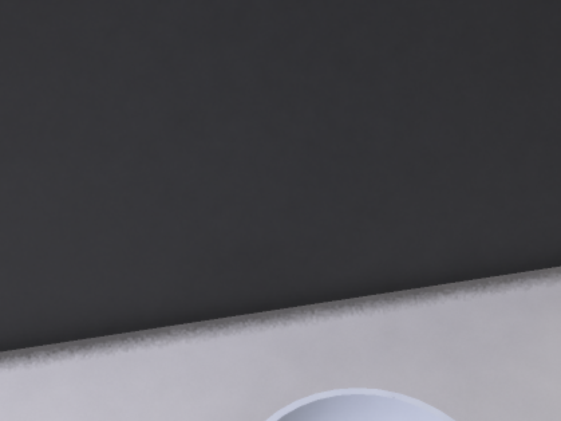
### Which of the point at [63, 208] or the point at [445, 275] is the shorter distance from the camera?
The point at [63, 208].

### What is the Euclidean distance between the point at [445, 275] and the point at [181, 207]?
I get 5.2 in.

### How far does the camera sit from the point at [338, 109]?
Its depth is about 12.9 in.

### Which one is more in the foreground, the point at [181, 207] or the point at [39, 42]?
The point at [39, 42], it seems.

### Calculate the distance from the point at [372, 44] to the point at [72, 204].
Best guess: 5.1 in.

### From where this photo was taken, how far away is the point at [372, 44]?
Close to 12.4 in.

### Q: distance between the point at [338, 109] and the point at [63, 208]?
Around 4.4 in.

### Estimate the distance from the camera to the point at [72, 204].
About 13.0 in from the camera.

